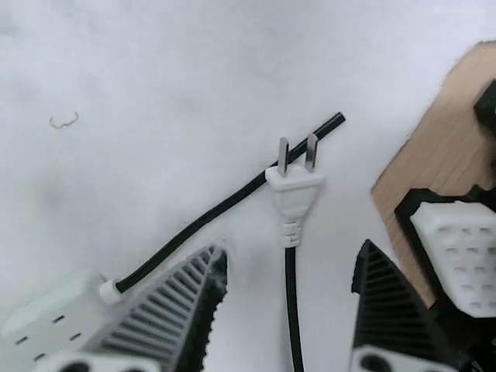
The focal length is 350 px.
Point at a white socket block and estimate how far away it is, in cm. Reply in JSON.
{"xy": [457, 232], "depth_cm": 14.1}
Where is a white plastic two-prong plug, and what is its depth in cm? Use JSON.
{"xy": [295, 184], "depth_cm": 15.2}
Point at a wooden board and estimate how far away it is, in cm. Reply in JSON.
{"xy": [445, 158], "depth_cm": 15.2}
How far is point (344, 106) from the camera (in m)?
0.143
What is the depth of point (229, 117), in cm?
14.5
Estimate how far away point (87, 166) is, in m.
0.155
